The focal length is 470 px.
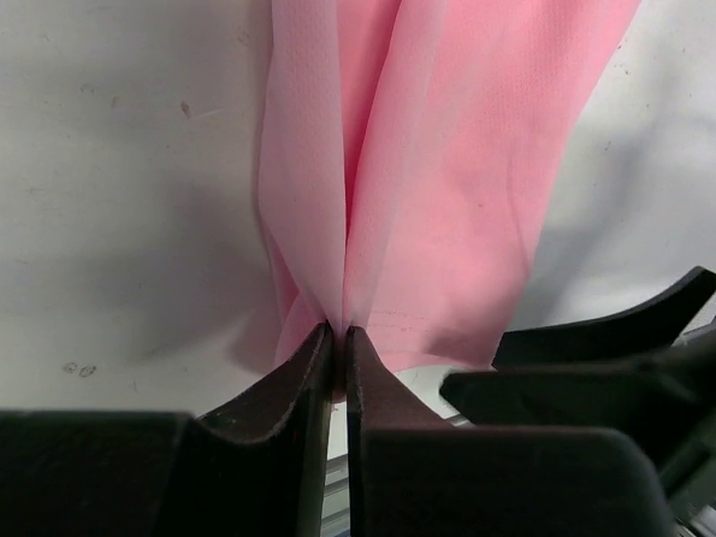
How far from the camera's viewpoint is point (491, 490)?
3.0 centimetres

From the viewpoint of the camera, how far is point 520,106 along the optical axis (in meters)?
0.194

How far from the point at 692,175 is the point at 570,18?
220 millimetres

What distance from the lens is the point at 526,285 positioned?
0.273m

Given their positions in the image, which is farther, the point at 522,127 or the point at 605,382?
the point at 522,127

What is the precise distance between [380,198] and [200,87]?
0.065m

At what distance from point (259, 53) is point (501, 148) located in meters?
0.113

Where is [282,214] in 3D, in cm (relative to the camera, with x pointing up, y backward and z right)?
(1.7, -14.8, -2.4)

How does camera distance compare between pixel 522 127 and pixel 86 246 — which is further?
pixel 522 127

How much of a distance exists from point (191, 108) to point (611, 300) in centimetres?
34.7

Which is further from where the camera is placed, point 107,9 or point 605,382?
point 605,382

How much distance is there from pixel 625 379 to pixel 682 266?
33.5 cm

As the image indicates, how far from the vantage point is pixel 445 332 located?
0.741ft

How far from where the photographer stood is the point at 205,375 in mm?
169

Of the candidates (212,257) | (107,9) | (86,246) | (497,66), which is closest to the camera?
(107,9)

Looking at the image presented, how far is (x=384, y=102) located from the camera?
0.153 meters

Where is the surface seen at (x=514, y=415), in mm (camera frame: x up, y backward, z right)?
(-59, -185, 62)

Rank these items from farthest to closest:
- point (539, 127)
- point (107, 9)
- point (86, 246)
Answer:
1. point (539, 127)
2. point (86, 246)
3. point (107, 9)

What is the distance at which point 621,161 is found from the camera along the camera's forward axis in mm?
269

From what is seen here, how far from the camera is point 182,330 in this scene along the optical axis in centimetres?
15.4

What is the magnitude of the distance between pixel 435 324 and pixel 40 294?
0.156 metres

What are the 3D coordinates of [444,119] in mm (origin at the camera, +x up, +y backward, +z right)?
(55, -176, 32)

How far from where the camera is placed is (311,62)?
13.1 cm
